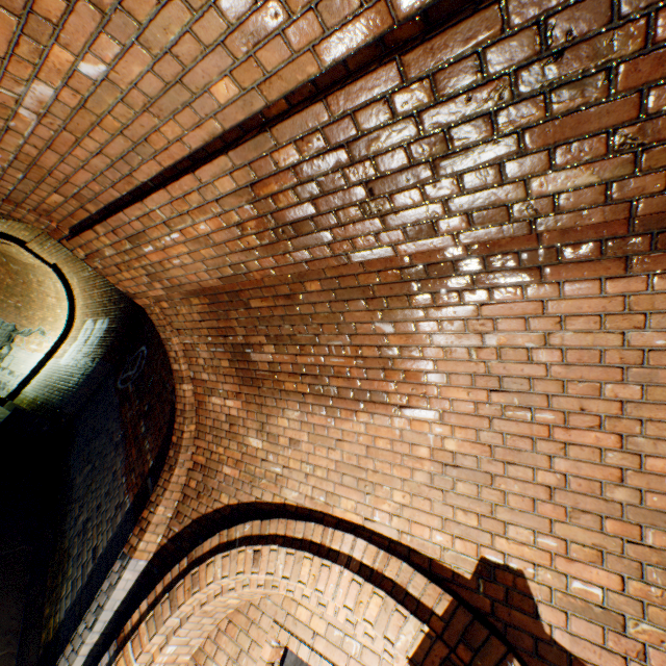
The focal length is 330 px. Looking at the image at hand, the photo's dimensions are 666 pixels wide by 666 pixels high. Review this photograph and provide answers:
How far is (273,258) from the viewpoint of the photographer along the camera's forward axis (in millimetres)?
2211

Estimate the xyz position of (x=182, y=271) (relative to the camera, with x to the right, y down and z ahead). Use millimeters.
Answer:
(-1266, -521, 2805)

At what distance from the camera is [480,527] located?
7.04 feet

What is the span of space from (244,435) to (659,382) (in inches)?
132

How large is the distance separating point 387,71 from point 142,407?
6.34 metres

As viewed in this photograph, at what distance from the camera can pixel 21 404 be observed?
31.6 feet

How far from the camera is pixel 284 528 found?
2879 millimetres

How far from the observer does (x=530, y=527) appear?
199 centimetres

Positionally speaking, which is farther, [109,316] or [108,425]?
[109,316]

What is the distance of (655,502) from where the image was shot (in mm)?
1660

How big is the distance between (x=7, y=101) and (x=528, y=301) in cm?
289

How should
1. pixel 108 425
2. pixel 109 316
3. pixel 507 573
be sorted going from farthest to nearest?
pixel 109 316, pixel 108 425, pixel 507 573

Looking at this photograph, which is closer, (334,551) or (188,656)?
(334,551)

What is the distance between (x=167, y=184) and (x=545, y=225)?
6.70 ft

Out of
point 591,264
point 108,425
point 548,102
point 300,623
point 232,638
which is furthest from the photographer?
point 108,425

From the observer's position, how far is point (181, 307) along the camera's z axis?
3.59 m

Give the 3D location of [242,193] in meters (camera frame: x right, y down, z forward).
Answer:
(-0.50, -0.77, 1.83)

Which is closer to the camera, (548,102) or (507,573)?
(548,102)

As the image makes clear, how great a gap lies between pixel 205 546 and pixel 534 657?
2682mm

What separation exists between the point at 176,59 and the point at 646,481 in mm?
2929

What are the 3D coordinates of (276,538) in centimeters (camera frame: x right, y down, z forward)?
(-49, 176, 286)

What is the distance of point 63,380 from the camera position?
9.03 metres

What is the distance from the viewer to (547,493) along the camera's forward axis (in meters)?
1.94
